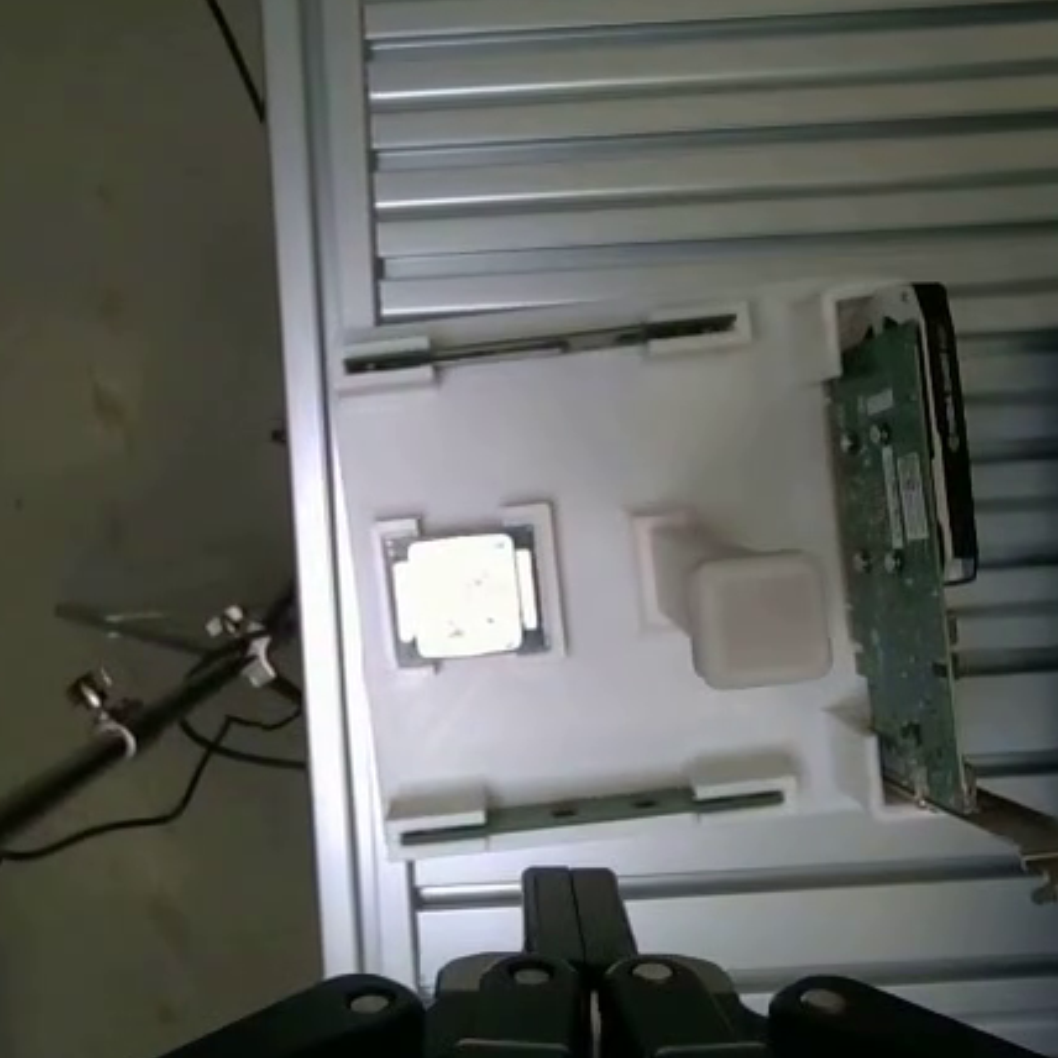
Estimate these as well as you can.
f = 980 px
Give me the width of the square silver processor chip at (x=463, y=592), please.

5.1 centimeters.

